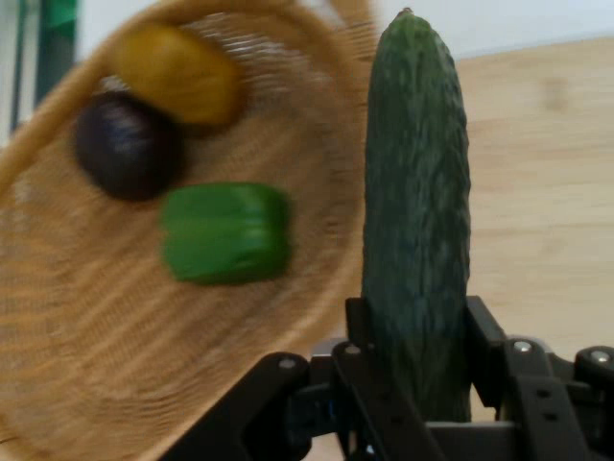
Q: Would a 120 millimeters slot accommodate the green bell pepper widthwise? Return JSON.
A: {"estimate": true}
